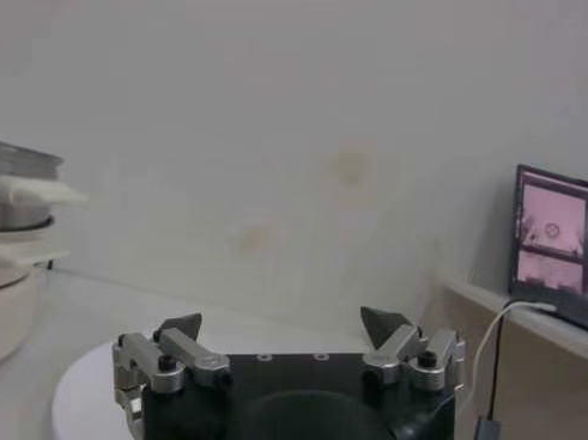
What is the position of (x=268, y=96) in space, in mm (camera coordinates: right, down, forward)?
(-48, -228, 731)

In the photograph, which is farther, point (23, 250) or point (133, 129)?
point (133, 129)

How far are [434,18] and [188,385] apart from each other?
0.824 m

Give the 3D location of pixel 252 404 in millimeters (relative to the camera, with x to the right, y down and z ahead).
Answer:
(-14, 63, 133)

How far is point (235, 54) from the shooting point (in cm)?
71.6

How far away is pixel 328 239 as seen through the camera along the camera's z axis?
2.556 ft

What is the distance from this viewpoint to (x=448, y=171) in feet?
2.643

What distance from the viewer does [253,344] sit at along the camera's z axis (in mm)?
620

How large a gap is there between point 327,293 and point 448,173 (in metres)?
0.337

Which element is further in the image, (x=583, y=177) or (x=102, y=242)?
(x=583, y=177)

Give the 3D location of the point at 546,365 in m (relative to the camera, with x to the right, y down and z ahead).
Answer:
(0.427, 0.247, 0.691)

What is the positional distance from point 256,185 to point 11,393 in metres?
0.498

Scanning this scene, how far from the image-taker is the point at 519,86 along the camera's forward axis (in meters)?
0.812

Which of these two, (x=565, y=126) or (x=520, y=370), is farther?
(x=565, y=126)

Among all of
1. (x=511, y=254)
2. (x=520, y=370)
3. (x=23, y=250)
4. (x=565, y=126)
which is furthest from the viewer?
(x=565, y=126)

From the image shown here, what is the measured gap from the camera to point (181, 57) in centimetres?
70.7

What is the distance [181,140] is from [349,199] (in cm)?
33.6

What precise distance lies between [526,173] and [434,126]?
0.204 m

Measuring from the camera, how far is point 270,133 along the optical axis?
2.422 feet

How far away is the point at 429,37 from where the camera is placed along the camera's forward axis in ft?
2.528

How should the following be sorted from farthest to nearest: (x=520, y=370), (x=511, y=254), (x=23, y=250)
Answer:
1. (x=511, y=254)
2. (x=520, y=370)
3. (x=23, y=250)

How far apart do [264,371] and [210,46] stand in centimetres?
68.5

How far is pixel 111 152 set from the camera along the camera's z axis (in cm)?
70.5
